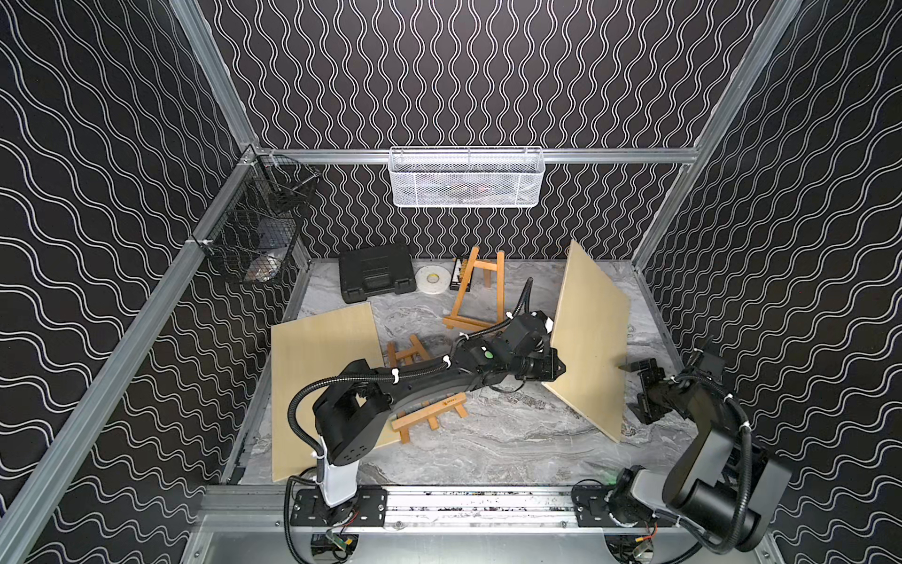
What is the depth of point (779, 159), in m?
0.72
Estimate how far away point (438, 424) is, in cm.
87.4
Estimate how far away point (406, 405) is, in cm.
51.4
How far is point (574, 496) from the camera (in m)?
0.77
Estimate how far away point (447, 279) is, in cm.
116.5
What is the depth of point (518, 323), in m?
0.62
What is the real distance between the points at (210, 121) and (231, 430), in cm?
74.0
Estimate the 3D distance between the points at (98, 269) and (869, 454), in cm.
189.1
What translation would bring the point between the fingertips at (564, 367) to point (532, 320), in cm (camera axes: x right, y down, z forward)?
-10.2, -11.4, -13.9
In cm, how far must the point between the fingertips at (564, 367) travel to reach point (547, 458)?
23.0
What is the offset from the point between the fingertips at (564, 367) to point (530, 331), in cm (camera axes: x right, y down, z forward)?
-11.5, -9.7, -17.4
